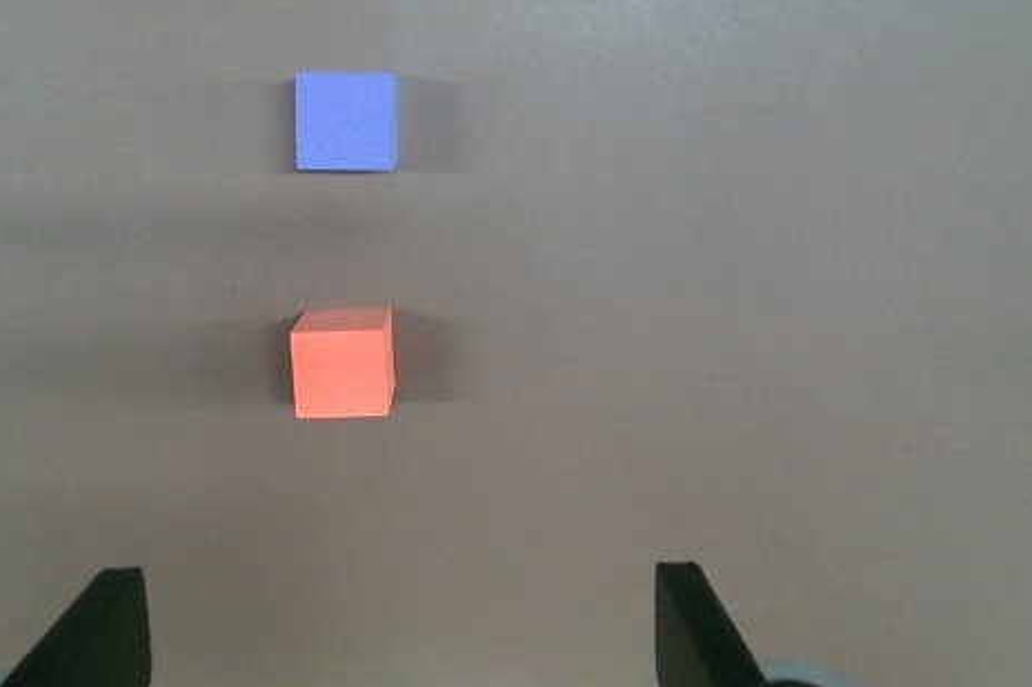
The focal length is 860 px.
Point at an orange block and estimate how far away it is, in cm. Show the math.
Pixel: (343, 363)
Edge pixels: (292, 366), (395, 361)
Apparent span = sqrt((395 - 292)^2 + (366 - 361)^2) = 103 px
Physical span: about 6.8 cm
Depth = focal length * physical span / apparent span = 860 * 6.8 / 103 = 56.8 cm
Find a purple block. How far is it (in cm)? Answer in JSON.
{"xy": [348, 123], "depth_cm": 53.3}
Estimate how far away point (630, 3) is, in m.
0.573
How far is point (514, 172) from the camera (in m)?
0.598
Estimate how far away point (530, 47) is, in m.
0.580
